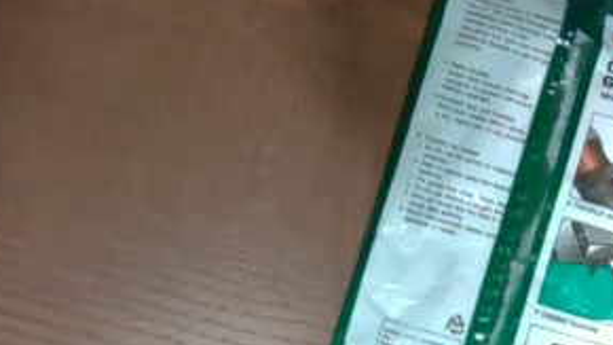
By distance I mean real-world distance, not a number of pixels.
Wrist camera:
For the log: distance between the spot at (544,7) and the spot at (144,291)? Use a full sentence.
The distance from the spot at (544,7) to the spot at (144,291) is 8.2 in.
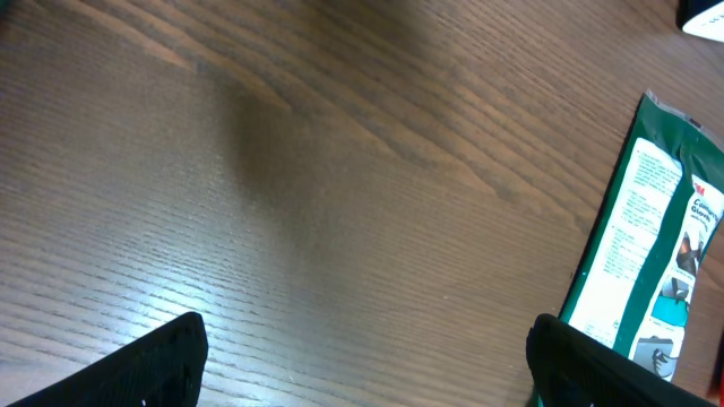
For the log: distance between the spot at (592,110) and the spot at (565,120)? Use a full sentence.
The distance from the spot at (592,110) to the spot at (565,120) is 1.2 in.
